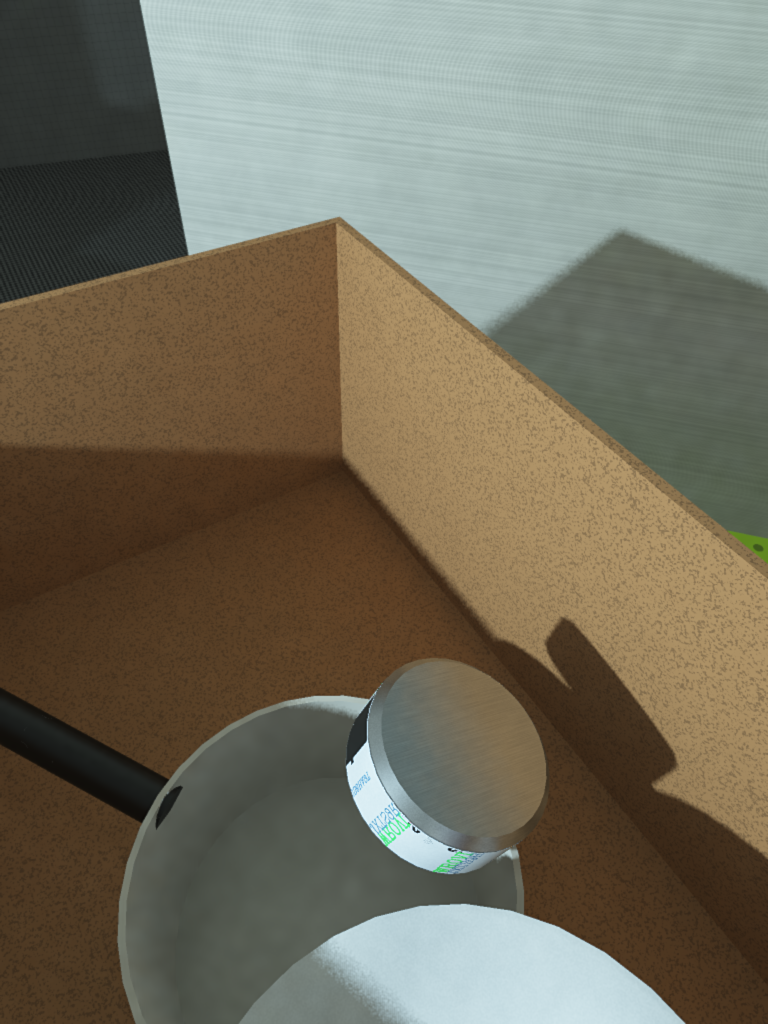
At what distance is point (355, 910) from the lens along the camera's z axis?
14.79 inches

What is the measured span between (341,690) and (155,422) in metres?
0.215

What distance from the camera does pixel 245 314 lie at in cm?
45.2

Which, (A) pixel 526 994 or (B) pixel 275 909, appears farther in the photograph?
(B) pixel 275 909

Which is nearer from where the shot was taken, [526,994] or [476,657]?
[526,994]

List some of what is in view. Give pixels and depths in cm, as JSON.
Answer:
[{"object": "can", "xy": [446, 766], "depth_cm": 28.7}]

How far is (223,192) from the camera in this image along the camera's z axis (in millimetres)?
819

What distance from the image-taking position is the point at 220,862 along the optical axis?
1.280 feet

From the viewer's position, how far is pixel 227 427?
504 millimetres

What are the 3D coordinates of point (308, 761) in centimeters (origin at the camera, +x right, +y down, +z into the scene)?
(-4.3, 14.2, 40.3)

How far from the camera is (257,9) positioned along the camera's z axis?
675 mm

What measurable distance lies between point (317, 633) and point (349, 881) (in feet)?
0.532

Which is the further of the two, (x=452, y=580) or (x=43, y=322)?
(x=452, y=580)

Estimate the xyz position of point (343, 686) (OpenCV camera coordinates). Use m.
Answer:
(-0.027, 0.115, 0.468)

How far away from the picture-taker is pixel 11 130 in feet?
10.327

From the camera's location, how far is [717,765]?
32.8cm

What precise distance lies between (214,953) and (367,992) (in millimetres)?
136

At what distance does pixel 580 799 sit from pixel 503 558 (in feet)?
0.492
